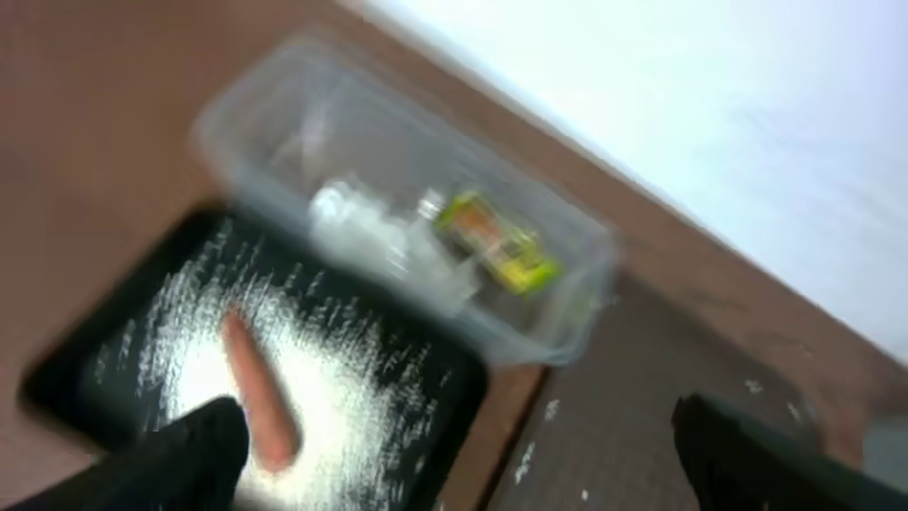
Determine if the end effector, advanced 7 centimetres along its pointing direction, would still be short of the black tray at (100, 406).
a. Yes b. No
a
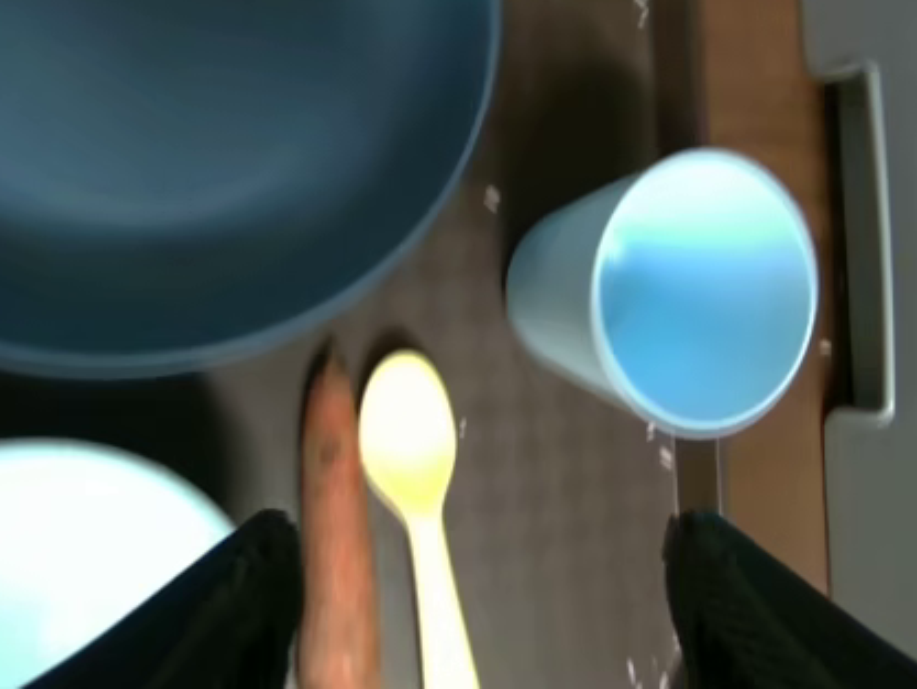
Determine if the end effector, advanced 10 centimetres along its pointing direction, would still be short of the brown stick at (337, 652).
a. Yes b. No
b
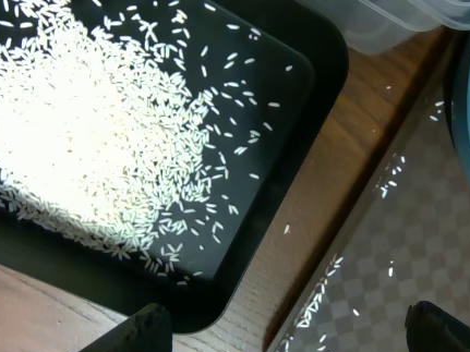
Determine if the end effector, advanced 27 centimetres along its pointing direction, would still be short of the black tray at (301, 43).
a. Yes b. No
b
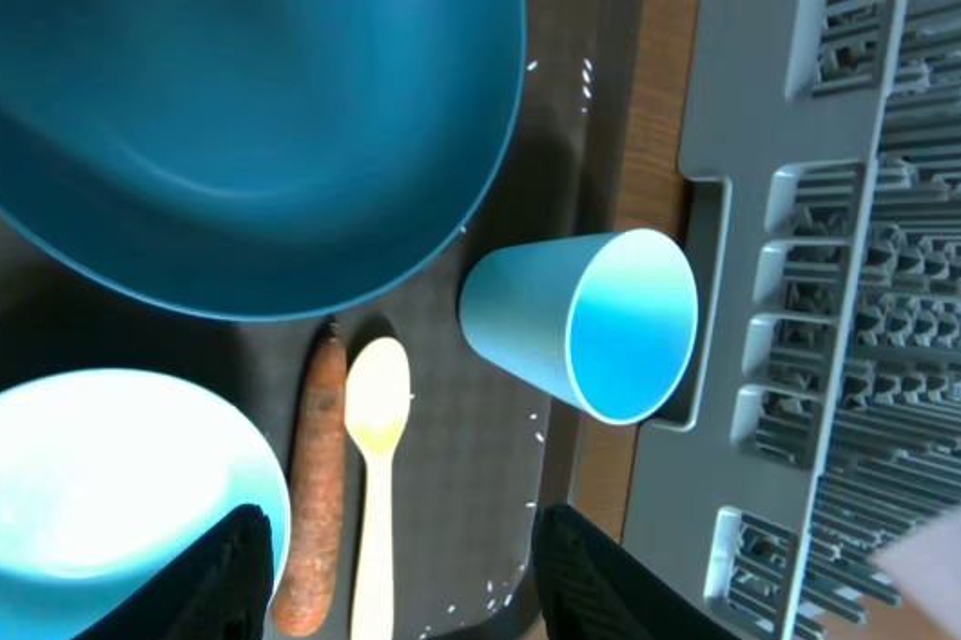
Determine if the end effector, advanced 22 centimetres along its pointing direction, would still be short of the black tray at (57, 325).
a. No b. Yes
a
